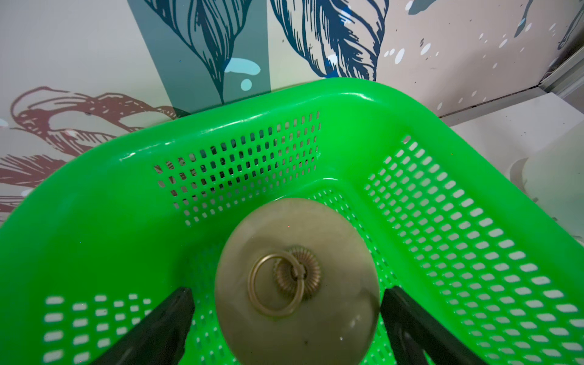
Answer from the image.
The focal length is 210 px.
Question: How far is the tea canister from the closed-fingertip point along each camera axis (x right, y down, z forward)? Report x, y, z in cm, measured from the fingertips.
Answer: (2.2, -2.1, 0.9)

